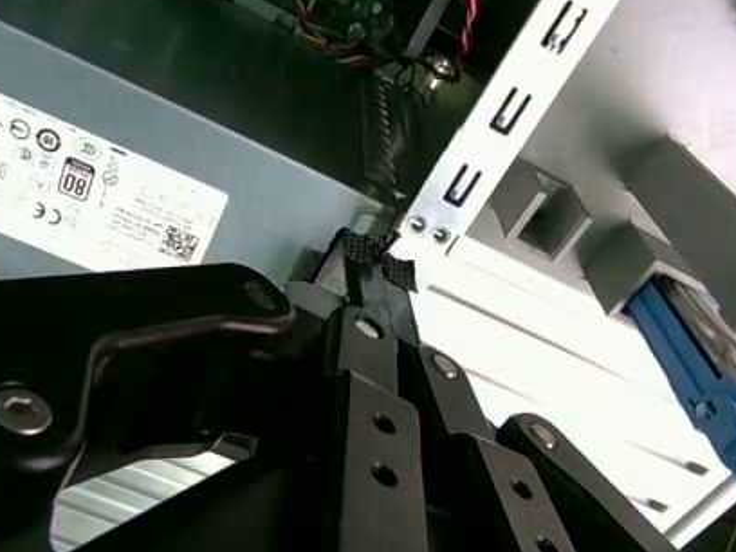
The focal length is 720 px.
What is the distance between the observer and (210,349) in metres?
0.100

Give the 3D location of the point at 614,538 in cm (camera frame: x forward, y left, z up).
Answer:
(10.3, -3.5, -3.8)

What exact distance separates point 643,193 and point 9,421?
1.104ft

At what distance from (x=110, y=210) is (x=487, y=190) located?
10.8 cm

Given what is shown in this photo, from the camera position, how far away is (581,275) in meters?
0.398

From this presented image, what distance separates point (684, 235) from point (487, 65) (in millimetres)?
167

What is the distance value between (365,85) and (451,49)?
12.3 centimetres

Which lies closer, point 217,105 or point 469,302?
point 217,105

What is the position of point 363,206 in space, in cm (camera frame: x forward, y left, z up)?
(20.8, 0.2, 2.0)

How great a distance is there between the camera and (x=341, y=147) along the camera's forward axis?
0.232m

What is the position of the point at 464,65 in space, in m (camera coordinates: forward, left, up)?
(0.188, -0.024, 0.054)

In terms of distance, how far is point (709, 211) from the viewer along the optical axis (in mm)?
301

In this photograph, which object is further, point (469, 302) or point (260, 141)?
point (469, 302)

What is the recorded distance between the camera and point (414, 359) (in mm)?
127

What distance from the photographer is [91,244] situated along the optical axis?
21.3 cm

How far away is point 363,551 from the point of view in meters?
0.069

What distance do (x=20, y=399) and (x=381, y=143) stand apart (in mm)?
198

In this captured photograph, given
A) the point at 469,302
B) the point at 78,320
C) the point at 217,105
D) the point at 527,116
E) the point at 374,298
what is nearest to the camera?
the point at 78,320

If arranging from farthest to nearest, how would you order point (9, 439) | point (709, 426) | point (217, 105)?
point (709, 426), point (217, 105), point (9, 439)

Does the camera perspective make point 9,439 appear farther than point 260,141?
No

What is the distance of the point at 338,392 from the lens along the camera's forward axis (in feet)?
0.316

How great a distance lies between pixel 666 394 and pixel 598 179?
159 millimetres

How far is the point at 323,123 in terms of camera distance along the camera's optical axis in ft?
0.791
